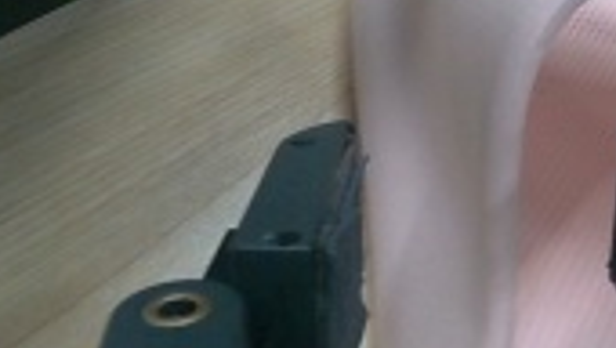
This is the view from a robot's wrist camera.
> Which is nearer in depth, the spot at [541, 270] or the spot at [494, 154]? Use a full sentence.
Of the spot at [494, 154] and the spot at [541, 270], the one nearer the lens is the spot at [494, 154].
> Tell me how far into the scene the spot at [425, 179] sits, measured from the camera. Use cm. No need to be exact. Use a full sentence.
Seen from the camera, the spot at [425, 179] lies at a depth of 13 cm.
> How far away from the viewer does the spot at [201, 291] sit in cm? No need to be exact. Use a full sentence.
The spot at [201, 291] has a depth from the camera of 8 cm.
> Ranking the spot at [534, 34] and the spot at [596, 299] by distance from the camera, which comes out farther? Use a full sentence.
Of the spot at [534, 34] and the spot at [596, 299], the one with the larger depth is the spot at [596, 299].
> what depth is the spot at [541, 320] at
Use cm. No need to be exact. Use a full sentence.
Measured from the camera, the spot at [541, 320] is 15 cm away.
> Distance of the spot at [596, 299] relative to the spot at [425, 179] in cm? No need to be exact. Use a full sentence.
The spot at [425, 179] and the spot at [596, 299] sit about 5 cm from each other.
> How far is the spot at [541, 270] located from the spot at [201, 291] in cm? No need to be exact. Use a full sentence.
Measured in 3D, the distance from the spot at [541, 270] to the spot at [201, 291] is 10 cm.
